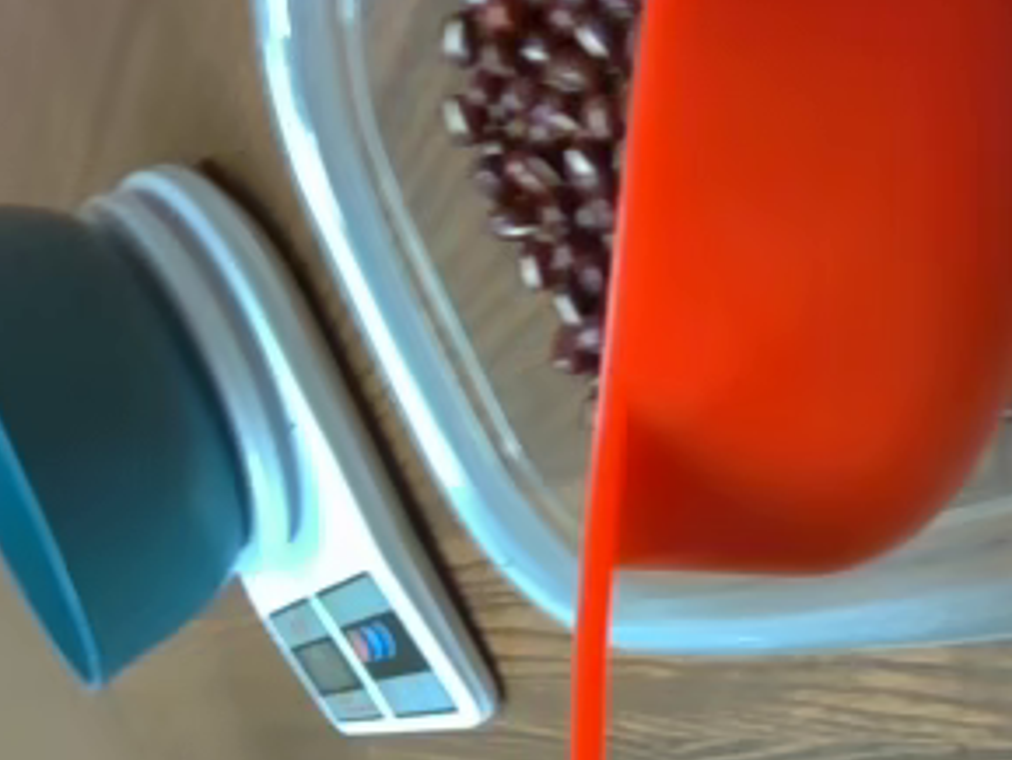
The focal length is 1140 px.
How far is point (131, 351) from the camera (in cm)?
33.5
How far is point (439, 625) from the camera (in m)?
0.365
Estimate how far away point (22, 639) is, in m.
1.069
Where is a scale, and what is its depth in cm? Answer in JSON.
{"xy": [334, 569], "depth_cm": 39.4}
